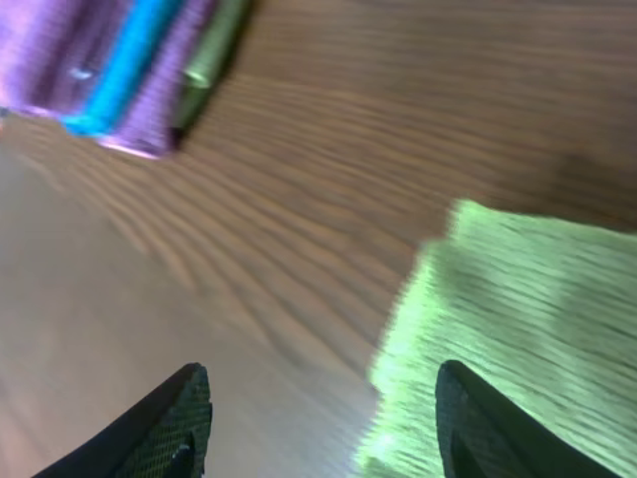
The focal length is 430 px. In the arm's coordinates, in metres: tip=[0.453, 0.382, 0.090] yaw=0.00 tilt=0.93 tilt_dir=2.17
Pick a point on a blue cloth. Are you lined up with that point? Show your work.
Blue cloth: at (96, 121)
Where the gripper would land if it went straight down: (460, 384)
Error right in the picture ≈ -0.194 m
Error up in the picture ≈ 0.153 m
Picture right, in the arm's axes = (cos(yaw), sin(yaw)) = (cos(0.00), sin(0.00)) = (1.000, 0.000)
Picture up, in the arm's axes = (-sin(yaw), cos(yaw)) = (0.000, 1.000)
Move = error right × picture right + error up × picture up = -0.194 × (1.000, 0.000) + 0.153 × (0.000, 1.000) = (-0.194, 0.153) m
Goal = tip + move = (0.453, 0.382) + (-0.194, 0.153) = (0.259, 0.535) m
Length of the move = √((-0.194)² + 0.153²) = 0.247 m
Lined up (within 0.02 m)? 0.247 ≥ 0.02, so no
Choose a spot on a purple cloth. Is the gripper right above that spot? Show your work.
Purple cloth: at (140, 137)
Where the gripper would land if it went straight down: (460, 384)
Error right in the picture ≈ -0.184 m
Error up in the picture ≈ 0.150 m
Picture right, in the arm's axes = (cos(yaw), sin(yaw)) = (cos(0.00), sin(0.00)) = (1.000, 0.000)
Picture up, in the arm's axes = (-sin(yaw), cos(yaw)) = (0.000, 1.000)
Move = error right × picture right + error up × picture up = -0.184 × (1.000, 0.000) + 0.150 × (0.000, 1.000) = (-0.184, 0.150) m
Goal = tip + move = (0.453, 0.382) + (-0.184, 0.150) = (0.269, 0.532) m
Length of the move = √((-0.184)² + 0.150²) = 0.237 m
Lined up (within 0.02 m)? 0.237 ≥ 0.02, so no
